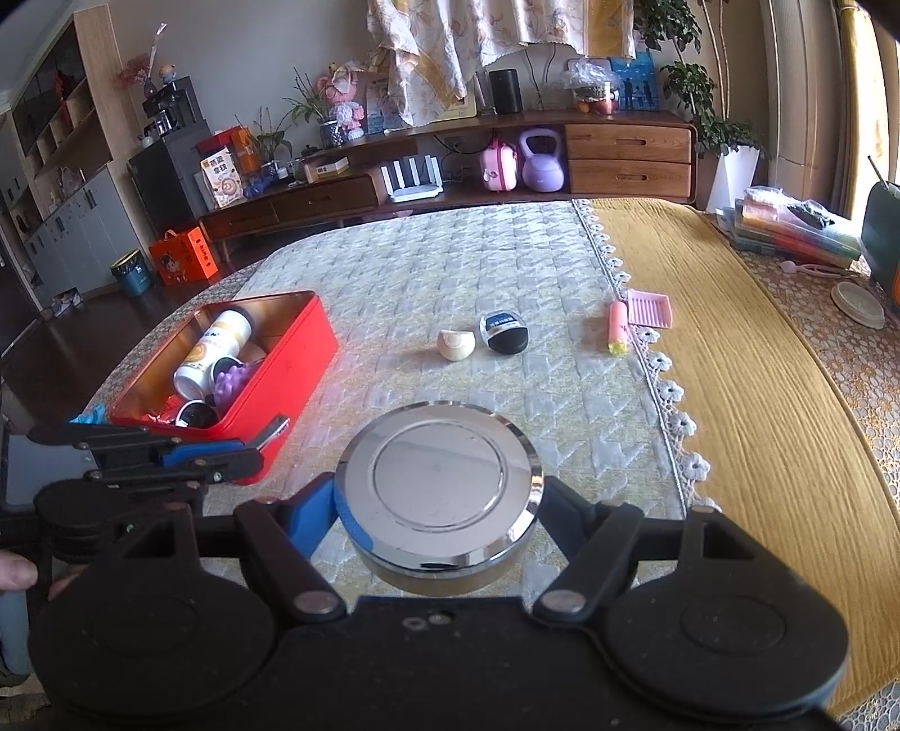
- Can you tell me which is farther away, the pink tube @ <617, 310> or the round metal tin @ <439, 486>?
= pink tube
